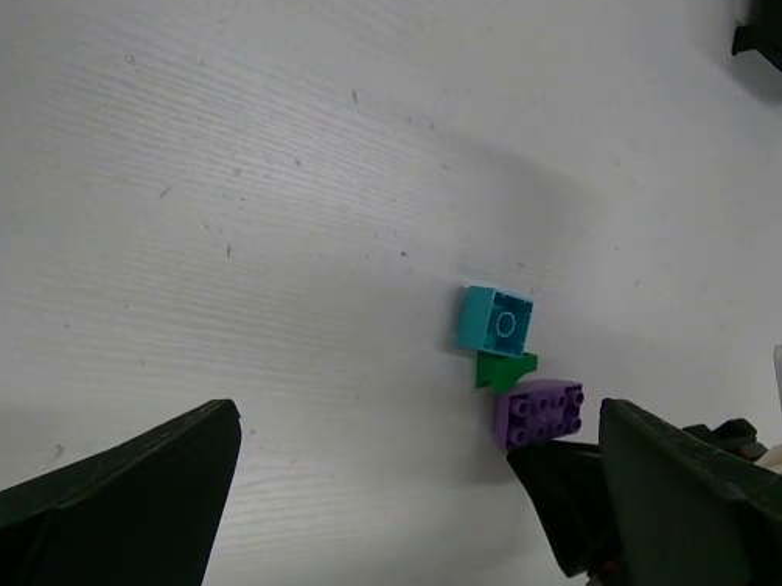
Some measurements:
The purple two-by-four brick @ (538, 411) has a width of 3.5 centimetres.
